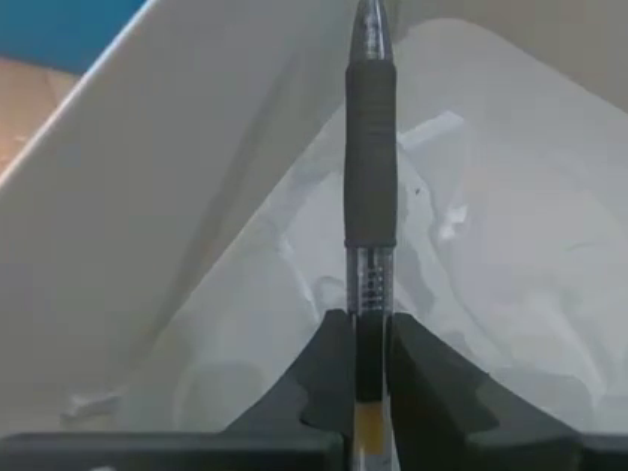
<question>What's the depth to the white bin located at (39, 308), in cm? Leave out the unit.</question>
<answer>9.7</answer>
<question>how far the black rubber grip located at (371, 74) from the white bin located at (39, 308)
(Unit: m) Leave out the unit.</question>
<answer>0.080</answer>
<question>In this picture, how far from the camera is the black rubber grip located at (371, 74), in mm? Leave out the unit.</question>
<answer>92</answer>
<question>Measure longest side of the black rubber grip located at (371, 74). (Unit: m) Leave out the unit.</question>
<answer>0.035</answer>
